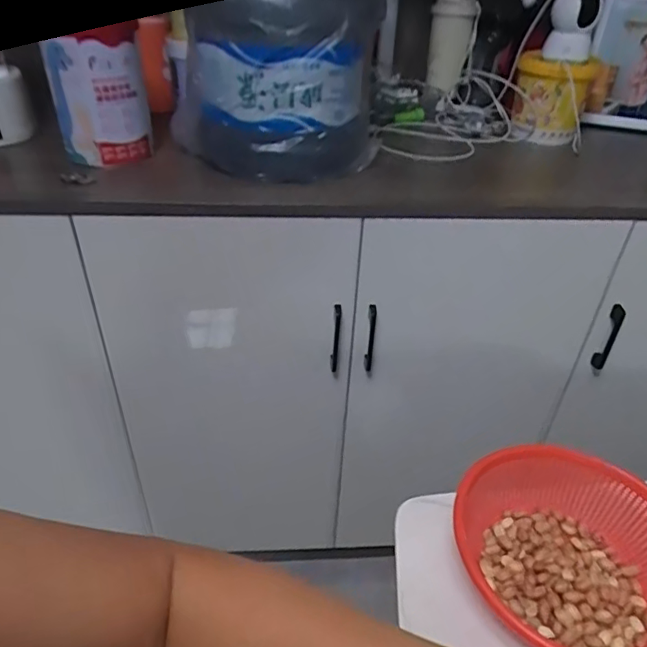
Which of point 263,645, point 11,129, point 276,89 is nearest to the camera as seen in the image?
point 263,645

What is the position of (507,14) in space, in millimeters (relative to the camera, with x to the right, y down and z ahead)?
(353, -593, 1026)

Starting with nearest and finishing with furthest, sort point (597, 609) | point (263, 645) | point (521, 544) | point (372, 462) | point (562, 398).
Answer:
point (263, 645) → point (597, 609) → point (521, 544) → point (562, 398) → point (372, 462)

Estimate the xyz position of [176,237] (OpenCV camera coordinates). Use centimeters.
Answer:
(-19.7, -11.5, 71.5)

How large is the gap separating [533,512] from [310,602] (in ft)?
0.842

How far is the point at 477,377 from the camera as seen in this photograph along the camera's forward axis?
34.79 inches

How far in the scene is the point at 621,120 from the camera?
1.024 metres

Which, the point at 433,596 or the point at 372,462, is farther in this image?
the point at 372,462

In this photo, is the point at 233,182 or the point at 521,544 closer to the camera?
the point at 521,544

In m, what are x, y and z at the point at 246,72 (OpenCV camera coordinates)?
(-0.094, -0.306, 0.650)

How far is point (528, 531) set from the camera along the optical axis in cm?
45.1

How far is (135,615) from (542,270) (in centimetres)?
69.0

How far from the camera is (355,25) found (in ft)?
2.170

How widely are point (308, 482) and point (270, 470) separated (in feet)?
0.265

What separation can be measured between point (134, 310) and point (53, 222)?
196 millimetres

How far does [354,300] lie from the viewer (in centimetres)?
79.1

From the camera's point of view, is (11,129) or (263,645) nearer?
(263,645)

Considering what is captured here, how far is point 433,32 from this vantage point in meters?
1.055

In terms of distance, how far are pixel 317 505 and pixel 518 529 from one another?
27.16 inches

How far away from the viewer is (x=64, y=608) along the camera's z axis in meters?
0.246

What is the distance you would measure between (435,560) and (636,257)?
56.5 centimetres

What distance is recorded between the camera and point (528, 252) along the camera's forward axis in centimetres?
76.2

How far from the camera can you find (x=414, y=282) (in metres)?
0.772
